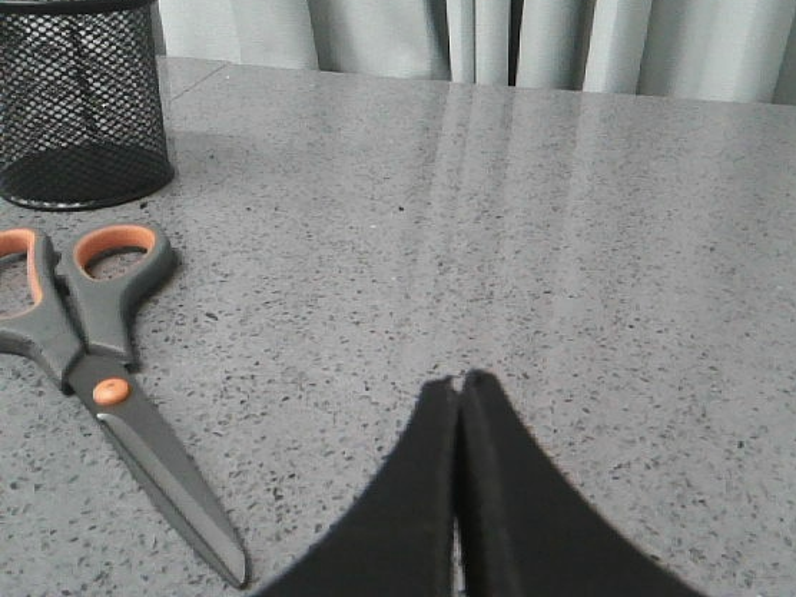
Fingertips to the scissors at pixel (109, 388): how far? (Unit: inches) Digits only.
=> 5.8
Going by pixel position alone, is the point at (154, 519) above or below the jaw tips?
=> below
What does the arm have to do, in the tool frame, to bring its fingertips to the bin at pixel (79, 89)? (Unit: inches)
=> 6.7 to the left; 0.9 up; 8.9 forward
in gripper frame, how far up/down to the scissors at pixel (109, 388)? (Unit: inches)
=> 1.9 down
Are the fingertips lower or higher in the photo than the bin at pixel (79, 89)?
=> lower
